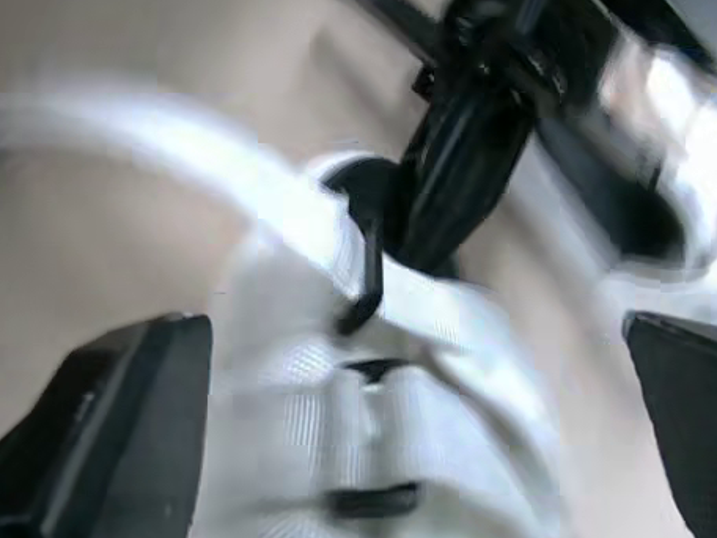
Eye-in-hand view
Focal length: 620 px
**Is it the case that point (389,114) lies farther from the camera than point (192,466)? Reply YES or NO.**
YES

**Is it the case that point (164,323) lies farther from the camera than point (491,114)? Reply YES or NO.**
NO

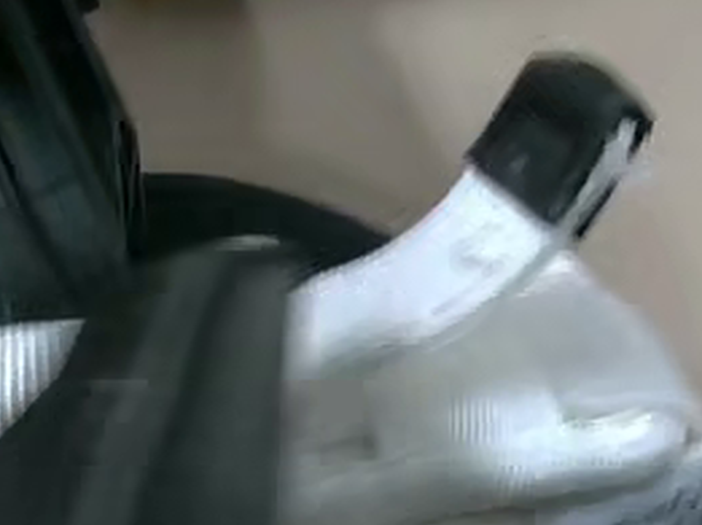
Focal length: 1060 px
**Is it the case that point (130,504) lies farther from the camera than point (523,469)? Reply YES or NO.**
NO

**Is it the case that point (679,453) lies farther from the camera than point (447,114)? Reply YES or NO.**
NO

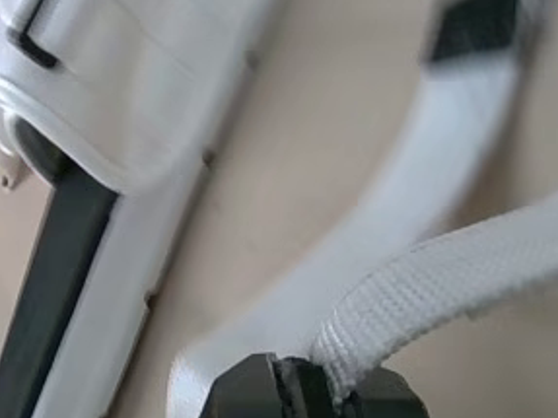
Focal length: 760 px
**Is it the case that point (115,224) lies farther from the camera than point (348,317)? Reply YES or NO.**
YES

